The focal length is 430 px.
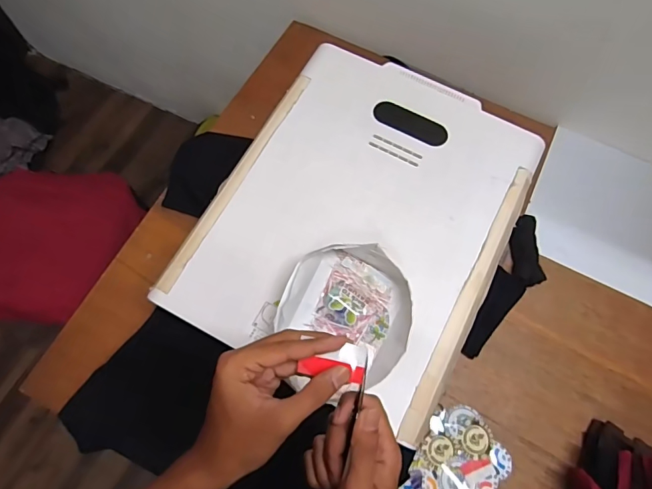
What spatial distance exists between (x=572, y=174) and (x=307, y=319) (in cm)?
68.9

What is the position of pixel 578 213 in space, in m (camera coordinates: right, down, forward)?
(0.533, -0.066, 0.909)

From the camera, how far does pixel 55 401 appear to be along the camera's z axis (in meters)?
0.657

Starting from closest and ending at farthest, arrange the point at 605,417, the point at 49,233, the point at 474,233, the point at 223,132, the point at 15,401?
the point at 474,233
the point at 605,417
the point at 223,132
the point at 49,233
the point at 15,401

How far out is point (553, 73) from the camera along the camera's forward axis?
115.0 cm

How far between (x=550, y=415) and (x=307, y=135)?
0.589 metres

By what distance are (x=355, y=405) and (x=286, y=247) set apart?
0.929ft

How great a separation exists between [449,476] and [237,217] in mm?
507

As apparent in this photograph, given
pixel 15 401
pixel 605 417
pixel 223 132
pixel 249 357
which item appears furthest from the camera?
pixel 15 401

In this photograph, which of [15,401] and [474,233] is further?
[15,401]

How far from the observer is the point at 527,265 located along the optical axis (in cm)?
76.2

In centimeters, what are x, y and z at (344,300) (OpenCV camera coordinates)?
(2.3, 7.3, 56.0)

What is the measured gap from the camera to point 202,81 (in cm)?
185.2

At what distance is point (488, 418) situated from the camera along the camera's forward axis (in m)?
0.690

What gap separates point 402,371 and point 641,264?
60.7cm

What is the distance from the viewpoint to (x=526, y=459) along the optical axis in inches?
26.69

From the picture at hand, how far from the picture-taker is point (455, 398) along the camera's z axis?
0.702 m

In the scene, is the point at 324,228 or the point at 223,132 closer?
the point at 324,228

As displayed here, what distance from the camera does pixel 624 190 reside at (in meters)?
0.872

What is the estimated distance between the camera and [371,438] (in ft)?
1.134

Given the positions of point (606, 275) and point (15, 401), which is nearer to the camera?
point (606, 275)

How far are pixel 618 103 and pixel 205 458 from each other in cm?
119.1

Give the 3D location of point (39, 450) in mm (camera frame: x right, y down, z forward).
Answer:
(-882, 633, 1326)
